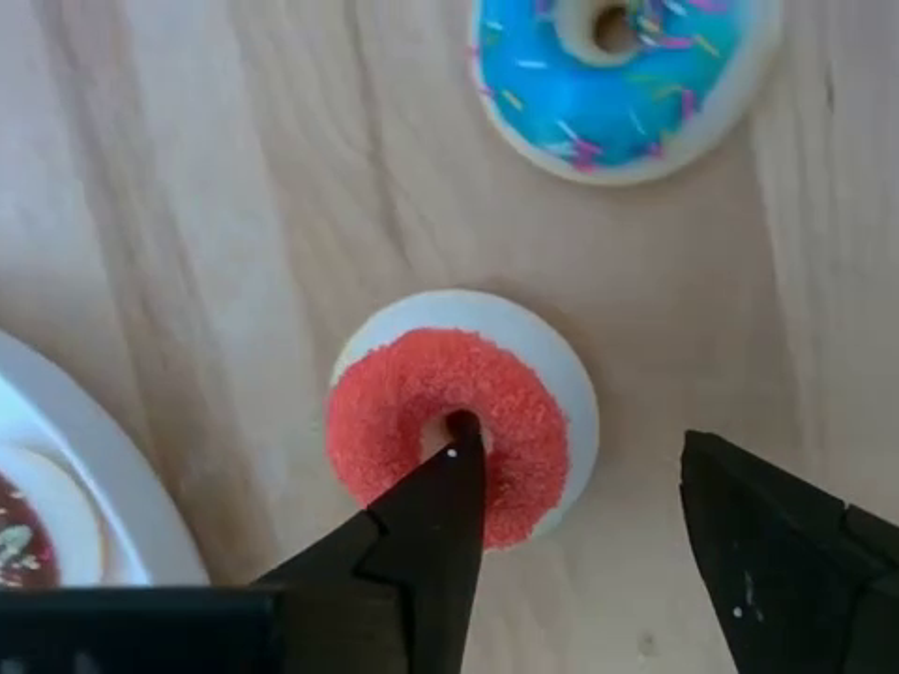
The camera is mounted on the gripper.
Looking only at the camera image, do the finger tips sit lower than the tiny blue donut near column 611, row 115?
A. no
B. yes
B
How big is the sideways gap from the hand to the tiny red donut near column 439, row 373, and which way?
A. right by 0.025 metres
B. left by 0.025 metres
B
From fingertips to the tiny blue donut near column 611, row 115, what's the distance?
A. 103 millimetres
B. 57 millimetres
B
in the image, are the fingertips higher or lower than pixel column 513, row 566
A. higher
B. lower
A
